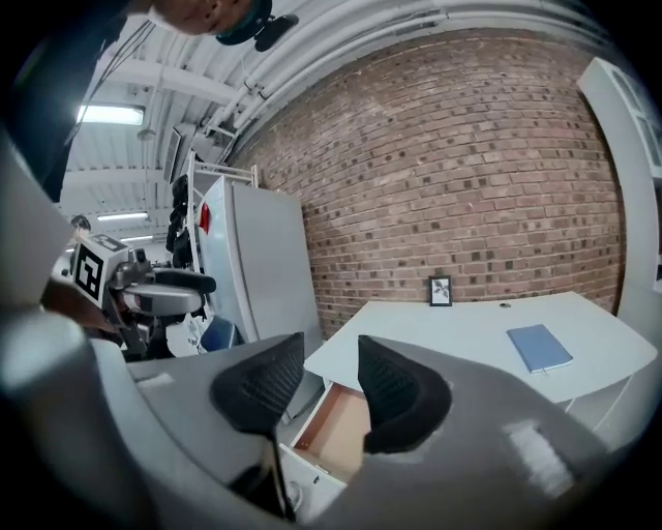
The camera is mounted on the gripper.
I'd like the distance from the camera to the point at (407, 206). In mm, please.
The camera depth at the point at (407, 206) is 740 millimetres.
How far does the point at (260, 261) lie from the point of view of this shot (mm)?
The camera is separated from the point at (260, 261) by 748 millimetres.
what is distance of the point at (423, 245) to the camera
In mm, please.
From the lens, the point at (423, 245) is about 726 millimetres away.
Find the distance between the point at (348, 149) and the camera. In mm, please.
The point at (348, 149) lies at roughly 859 millimetres from the camera.
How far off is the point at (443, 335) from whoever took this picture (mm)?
The point at (443, 335) appears at a camera distance of 451 millimetres.
